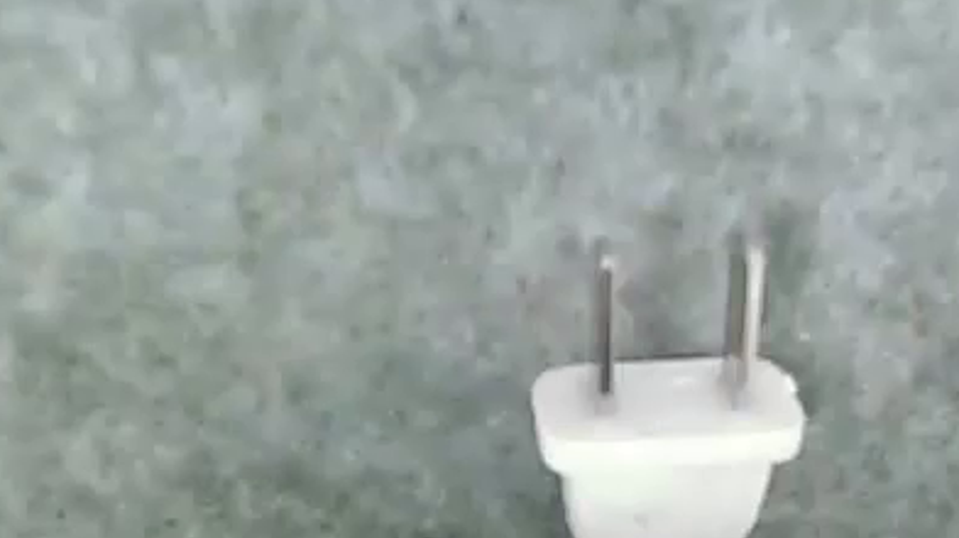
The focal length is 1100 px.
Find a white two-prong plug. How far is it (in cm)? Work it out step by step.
Pixel: (661, 446)
Edge pixels: (564, 498), (800, 440)
Span in pixels = sqrt((800 - 564)^2 + (498 - 440)^2) = 243 px
Real span ≈ 2.3 cm
Distance = focal length * real span / span in pixels = 1100 * 2.3 / 243 = 10.4 cm
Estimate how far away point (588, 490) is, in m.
0.103
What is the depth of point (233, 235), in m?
0.101
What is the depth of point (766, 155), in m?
0.103
